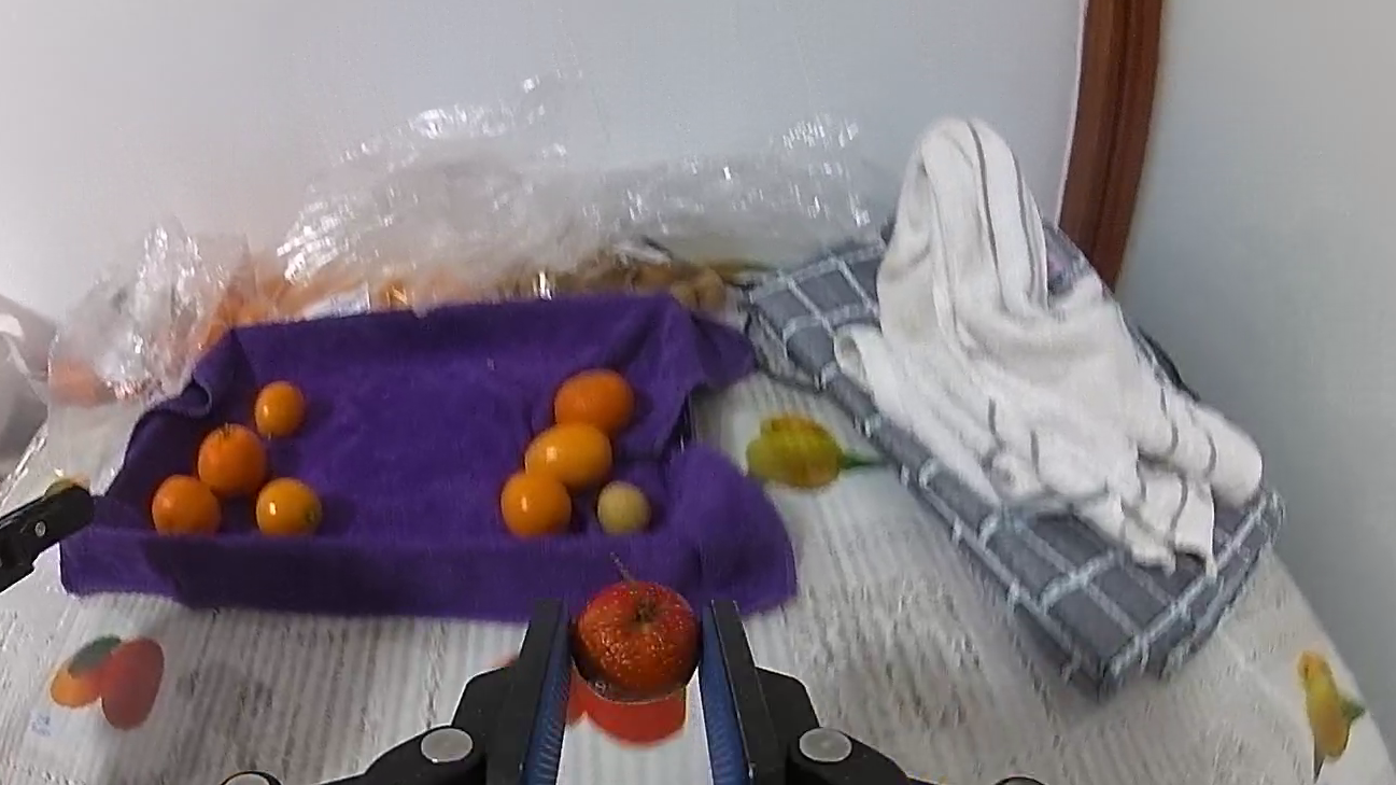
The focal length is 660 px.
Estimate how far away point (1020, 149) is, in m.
0.481
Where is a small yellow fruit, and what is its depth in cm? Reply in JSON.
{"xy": [623, 508], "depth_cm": 28.9}
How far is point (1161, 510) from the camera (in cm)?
23.7
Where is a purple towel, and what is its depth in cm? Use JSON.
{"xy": [426, 411], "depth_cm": 38.3}
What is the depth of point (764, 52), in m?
0.435
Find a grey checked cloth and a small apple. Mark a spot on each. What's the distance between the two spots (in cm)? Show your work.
Grey checked cloth: pixel (1108, 615), depth ~ 21.8 cm
Small apple: pixel (635, 634), depth ~ 11.0 cm
Offset in the image plane ~ 19.9 cm
Depth offset = 21.8 - 11.0 = 10.8 cm
Distance = sqrt(offset in the image plane**2 + depth offset**2) = sqrt(19.9**2 + 10.8**2) = 22.6 cm
